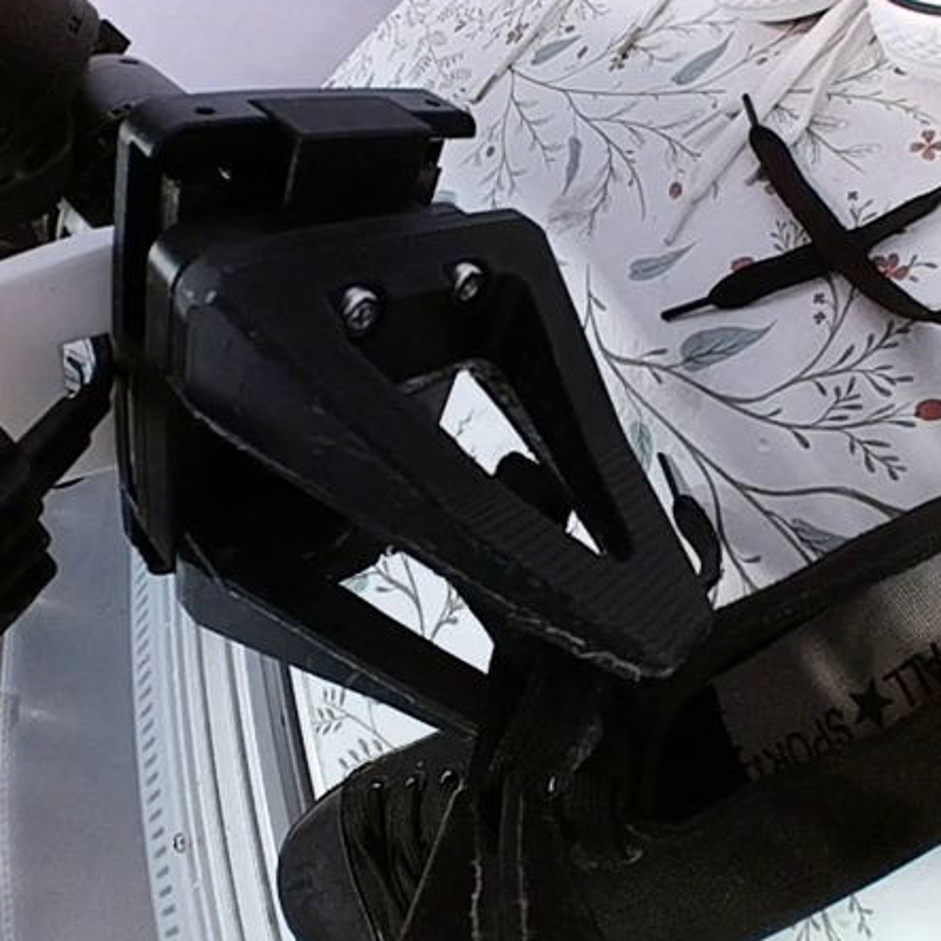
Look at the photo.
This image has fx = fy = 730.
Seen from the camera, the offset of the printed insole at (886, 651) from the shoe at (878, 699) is 0.2 cm to the right, 1.0 cm up and 0.2 cm forward.
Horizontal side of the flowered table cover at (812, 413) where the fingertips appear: left
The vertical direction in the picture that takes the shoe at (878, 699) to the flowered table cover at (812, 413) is up.
